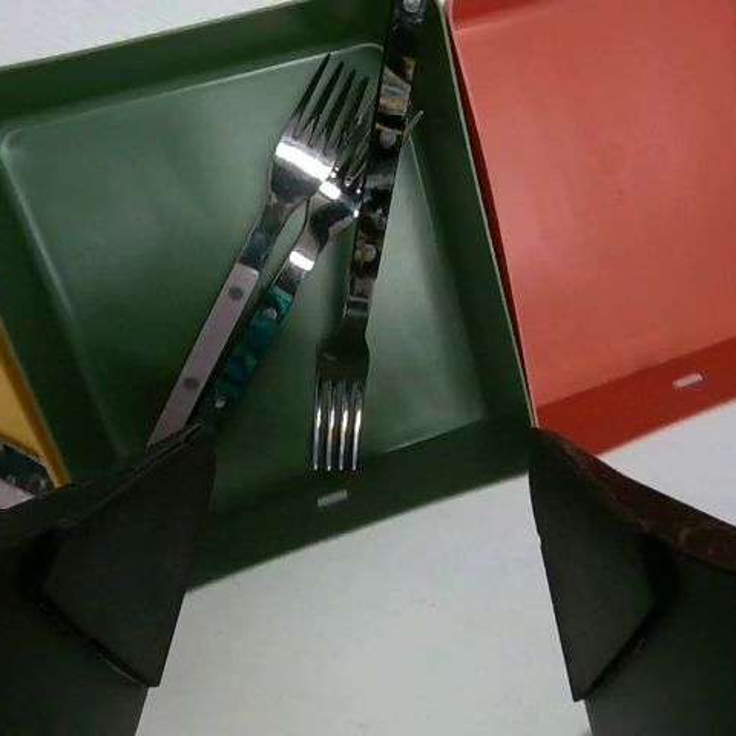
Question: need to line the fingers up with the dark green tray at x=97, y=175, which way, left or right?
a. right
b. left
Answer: b.

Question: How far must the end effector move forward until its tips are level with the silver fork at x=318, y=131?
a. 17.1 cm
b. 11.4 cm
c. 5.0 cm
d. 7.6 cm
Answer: a.

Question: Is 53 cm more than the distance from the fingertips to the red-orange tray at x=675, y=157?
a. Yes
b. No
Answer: a.

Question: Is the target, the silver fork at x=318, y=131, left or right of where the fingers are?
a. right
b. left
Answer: b.

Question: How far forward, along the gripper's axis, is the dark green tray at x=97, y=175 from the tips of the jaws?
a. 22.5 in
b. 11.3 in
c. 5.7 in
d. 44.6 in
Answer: c.

